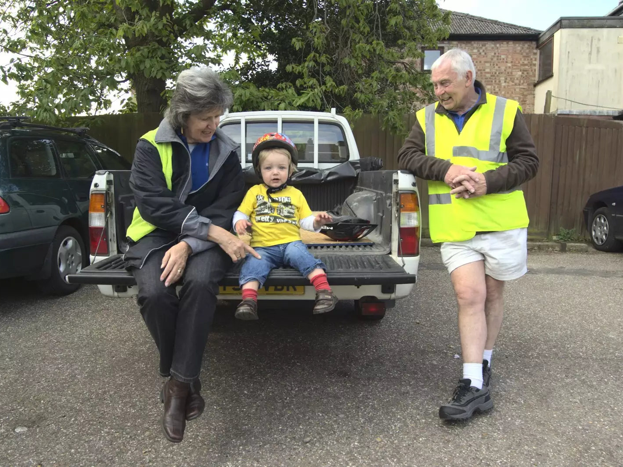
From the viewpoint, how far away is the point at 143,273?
2523 mm

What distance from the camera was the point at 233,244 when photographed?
2.69 m

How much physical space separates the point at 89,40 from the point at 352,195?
16.2 feet

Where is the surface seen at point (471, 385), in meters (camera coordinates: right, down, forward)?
(0.88, 0.84, 2.80)

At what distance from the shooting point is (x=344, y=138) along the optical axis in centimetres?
554

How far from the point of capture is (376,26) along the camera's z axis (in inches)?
364

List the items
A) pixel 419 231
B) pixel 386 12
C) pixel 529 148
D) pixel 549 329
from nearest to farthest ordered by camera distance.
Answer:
pixel 529 148
pixel 419 231
pixel 549 329
pixel 386 12

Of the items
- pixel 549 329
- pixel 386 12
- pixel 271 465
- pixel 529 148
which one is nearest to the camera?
pixel 271 465

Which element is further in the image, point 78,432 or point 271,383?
point 271,383

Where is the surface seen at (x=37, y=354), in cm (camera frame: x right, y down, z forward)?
(-201, 89, 368)

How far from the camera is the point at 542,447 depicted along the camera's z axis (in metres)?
2.50

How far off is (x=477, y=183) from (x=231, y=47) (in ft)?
18.6

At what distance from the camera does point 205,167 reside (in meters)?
2.92

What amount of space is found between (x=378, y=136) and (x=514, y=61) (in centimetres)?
1923

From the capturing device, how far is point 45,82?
21.8 feet

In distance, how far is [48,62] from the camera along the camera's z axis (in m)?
6.77

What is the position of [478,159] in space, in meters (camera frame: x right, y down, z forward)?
(0.90, -0.40, 2.77)

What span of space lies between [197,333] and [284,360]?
132cm

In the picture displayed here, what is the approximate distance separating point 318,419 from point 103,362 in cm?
171

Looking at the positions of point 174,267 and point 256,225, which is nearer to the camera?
point 174,267

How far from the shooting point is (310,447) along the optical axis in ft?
8.13

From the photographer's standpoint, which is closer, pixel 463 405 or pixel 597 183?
pixel 463 405

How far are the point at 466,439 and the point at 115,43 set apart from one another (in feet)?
21.7
